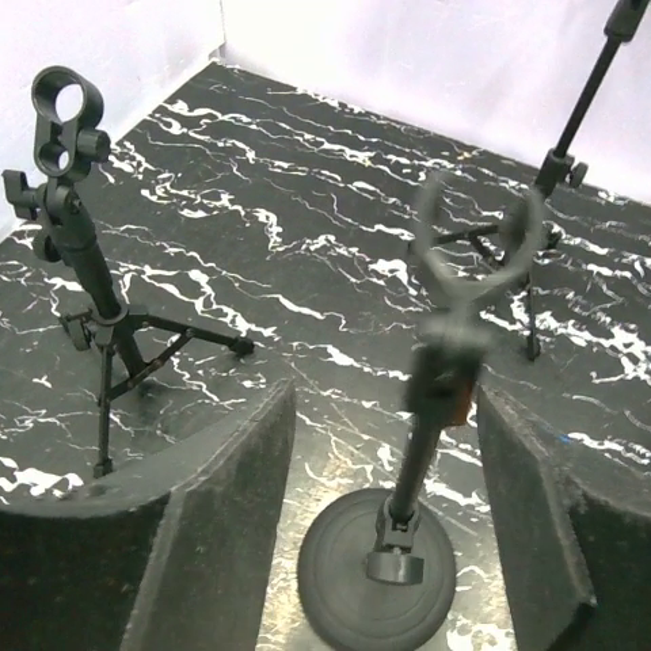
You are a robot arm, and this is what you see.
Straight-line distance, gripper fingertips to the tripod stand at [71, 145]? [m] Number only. 0.238
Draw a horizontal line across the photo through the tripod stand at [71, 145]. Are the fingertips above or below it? below
